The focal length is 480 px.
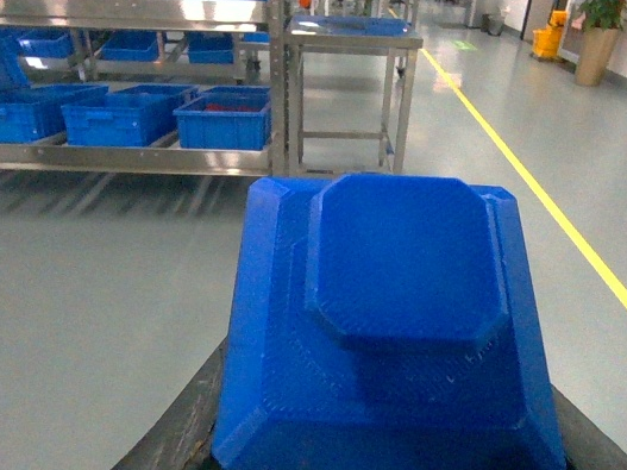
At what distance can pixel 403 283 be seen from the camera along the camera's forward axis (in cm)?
6.3

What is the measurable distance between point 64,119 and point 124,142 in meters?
0.232

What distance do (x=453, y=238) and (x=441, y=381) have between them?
20mm

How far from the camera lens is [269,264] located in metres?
0.072

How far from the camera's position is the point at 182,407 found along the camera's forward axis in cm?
7.0

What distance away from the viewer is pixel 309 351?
2.57 inches

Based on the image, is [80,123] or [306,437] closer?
[306,437]

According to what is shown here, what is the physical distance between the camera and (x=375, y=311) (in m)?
0.062

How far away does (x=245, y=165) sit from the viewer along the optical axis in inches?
73.83

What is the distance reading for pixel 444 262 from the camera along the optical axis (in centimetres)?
6.5

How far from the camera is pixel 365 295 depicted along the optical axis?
62mm

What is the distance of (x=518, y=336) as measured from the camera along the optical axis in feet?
0.223

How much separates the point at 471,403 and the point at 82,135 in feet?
6.796

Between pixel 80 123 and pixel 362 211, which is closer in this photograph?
pixel 362 211

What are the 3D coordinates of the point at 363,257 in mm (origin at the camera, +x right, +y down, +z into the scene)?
(7, 3, 64)

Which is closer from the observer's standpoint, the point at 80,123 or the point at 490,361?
the point at 490,361

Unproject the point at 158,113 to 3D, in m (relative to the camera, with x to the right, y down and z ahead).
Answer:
(-0.652, -0.514, 2.049)

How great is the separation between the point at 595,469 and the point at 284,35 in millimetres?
1891

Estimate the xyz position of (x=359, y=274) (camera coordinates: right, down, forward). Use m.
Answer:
(0.006, 0.005, 0.063)

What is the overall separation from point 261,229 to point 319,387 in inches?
1.00
